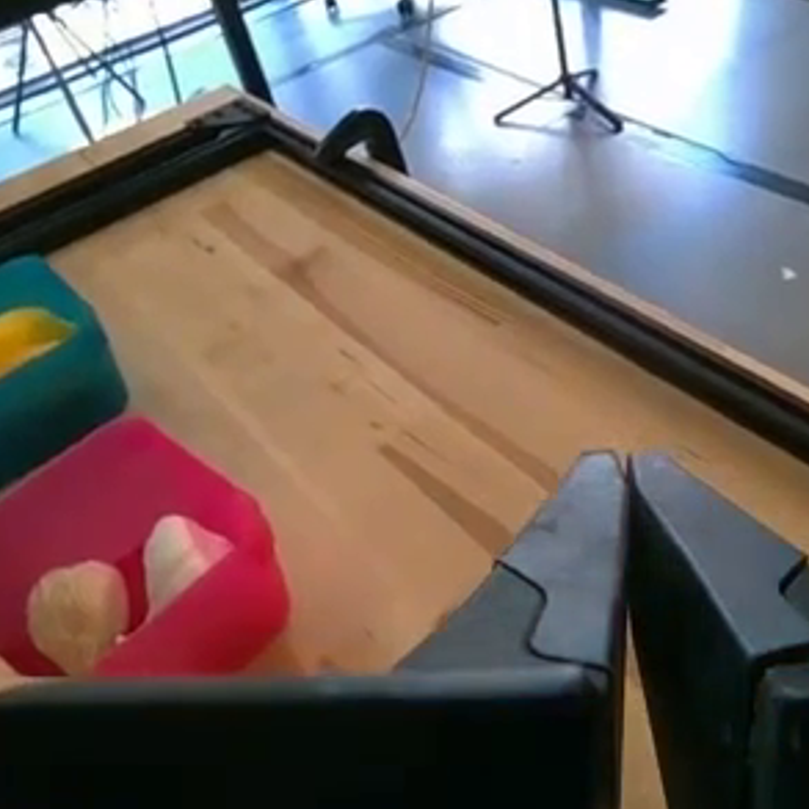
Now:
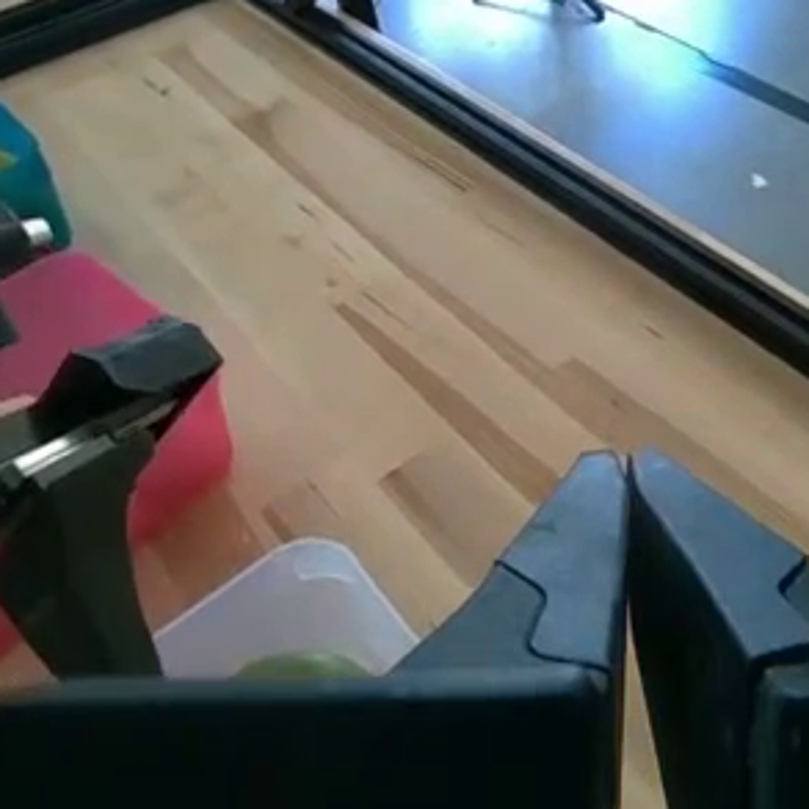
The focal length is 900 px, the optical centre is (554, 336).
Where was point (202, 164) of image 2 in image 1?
[248, 316]
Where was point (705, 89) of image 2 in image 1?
[725, 188]
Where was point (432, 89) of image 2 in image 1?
[461, 229]
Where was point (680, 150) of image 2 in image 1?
[707, 249]
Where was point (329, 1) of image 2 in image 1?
[359, 150]
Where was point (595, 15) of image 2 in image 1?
[613, 126]
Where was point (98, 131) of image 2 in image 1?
[149, 291]
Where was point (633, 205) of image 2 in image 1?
[661, 328]
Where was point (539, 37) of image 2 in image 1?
[561, 151]
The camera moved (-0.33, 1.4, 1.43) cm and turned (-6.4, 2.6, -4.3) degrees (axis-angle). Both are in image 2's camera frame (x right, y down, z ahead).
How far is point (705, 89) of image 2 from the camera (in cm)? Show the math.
Match in image 1: (725, 188)
Lens distortion: small
Corrected for the turn = (725, 188) rotated by (6.4, -2.6, 4.3) degrees = (701, 96)
Shift in y = 96 - 89 = 7 px, too small to triangulate
Estimated depth ≈ 220.3 cm
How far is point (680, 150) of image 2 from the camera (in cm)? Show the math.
Match in image 1: (707, 249)
Lens distortion: small
Corrected for the turn = (707, 249) rotated by (6.4, -2.6, 4.3) degrees = (677, 157)
Shift in y = 157 - 150 = 7 px, too small to triangulate
Estimated depth ≈ 203.6 cm
